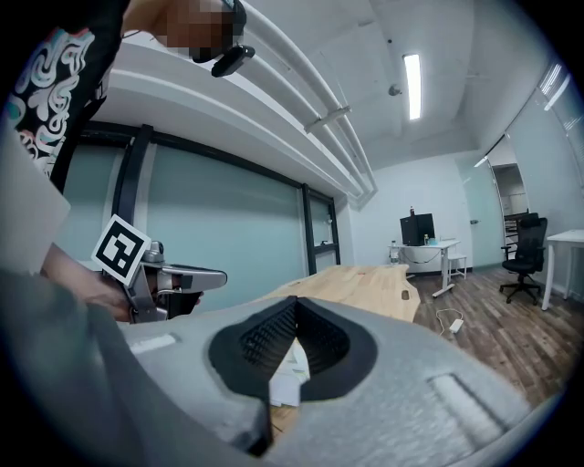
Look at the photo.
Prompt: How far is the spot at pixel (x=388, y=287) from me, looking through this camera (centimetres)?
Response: 63.9 centimetres

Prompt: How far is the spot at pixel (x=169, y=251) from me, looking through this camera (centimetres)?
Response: 67.5 centimetres

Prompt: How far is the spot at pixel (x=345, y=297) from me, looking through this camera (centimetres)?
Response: 62.1 centimetres

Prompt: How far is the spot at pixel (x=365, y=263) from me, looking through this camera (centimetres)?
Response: 302.5 centimetres

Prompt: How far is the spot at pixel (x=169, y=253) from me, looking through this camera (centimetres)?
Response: 67.4 centimetres

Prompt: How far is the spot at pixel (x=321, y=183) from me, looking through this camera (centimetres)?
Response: 182.9 centimetres

